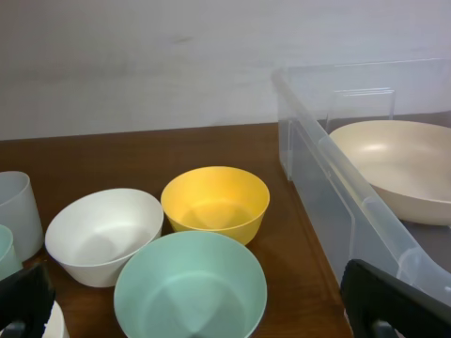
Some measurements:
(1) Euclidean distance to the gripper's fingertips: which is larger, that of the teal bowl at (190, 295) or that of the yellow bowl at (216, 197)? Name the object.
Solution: The yellow bowl.
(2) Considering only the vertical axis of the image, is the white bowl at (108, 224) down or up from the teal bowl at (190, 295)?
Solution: Up.
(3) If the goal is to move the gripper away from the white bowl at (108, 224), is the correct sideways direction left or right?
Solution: Right.
